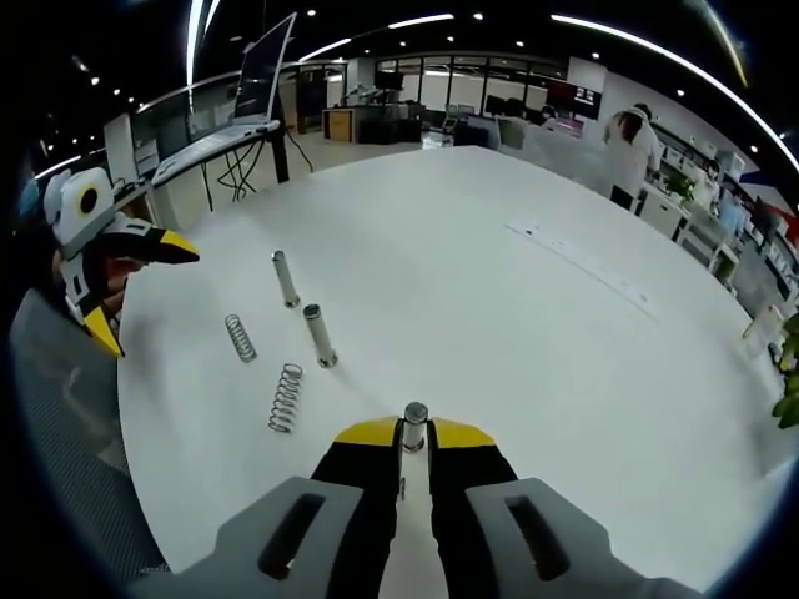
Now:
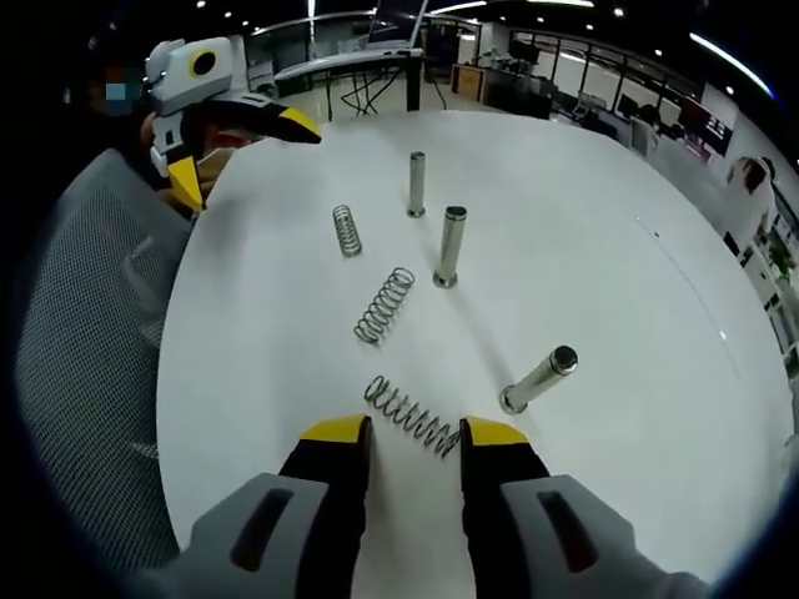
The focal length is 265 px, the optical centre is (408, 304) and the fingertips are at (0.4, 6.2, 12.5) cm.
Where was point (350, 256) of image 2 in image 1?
[248, 361]
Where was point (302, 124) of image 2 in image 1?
[180, 246]
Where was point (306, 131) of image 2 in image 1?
[185, 252]
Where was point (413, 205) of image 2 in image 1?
[288, 297]
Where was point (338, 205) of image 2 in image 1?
[228, 315]
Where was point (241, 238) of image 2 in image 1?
[160, 362]
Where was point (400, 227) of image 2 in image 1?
[282, 320]
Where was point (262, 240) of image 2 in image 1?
[178, 361]
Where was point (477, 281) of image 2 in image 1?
[356, 352]
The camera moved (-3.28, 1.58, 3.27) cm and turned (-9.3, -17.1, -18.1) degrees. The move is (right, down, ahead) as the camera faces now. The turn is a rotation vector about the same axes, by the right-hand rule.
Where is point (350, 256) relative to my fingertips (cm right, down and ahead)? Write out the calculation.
Match in image 1: (248, 361)
Lens distortion: too large to triangulate
Depth by eye: about 19.4 cm
Right of the camera: about -4.4 cm
Down from the camera: about -3.6 cm
Offset = (right, down, depth) - fingertips = (-4.4, -3.6, 19.4) - (0.4, 6.2, 12.5) = (-4.8, -9.8, 6.9) cm
Between the fingers? no
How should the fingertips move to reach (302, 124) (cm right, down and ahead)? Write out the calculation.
Match in image 1: (180, 246)
Lens distortion: too large to triangulate
Depth by eye: about 17.5 cm
Right of the camera: about -9.1 cm
Down from the camera: about -15.5 cm
Offset = (right, down, depth) - fingertips = (-9.1, -15.5, 17.5) - (0.4, 6.2, 12.5) = (-9.5, -21.7, 5.0) cm
Between the fingers? no
